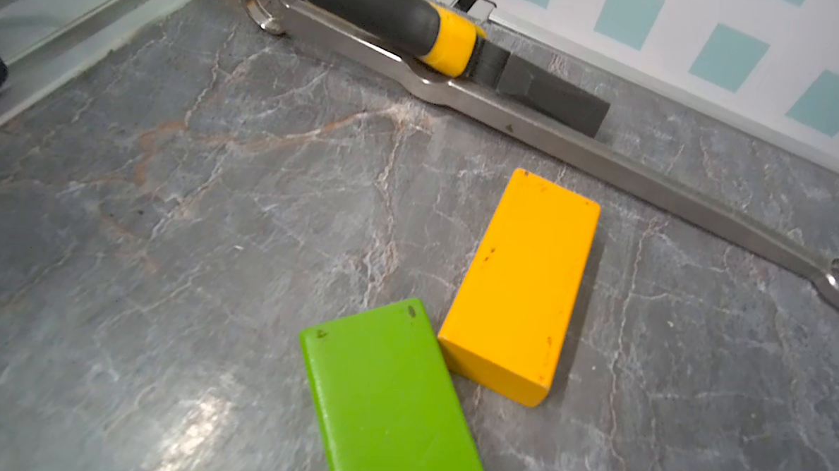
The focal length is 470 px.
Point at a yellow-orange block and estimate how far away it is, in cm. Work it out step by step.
Position in the image: (521, 285)
Edges: (483, 385), (571, 191)
Apparent span = sqrt((571 - 483)^2 + (385 - 191)^2) = 213 px
True span ≈ 6.2 cm
Distance = focal length * true span / apparent span = 470 * 6.2 / 213 = 13.7 cm
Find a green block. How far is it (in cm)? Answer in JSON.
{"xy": [404, 470], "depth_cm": 9.6}
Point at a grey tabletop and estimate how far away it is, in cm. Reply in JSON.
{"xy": [61, 302], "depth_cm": 11.5}
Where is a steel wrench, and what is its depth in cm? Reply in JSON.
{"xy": [648, 186], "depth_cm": 16.4}
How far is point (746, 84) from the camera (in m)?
0.273
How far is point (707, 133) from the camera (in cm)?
19.9
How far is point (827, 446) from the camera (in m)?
0.134
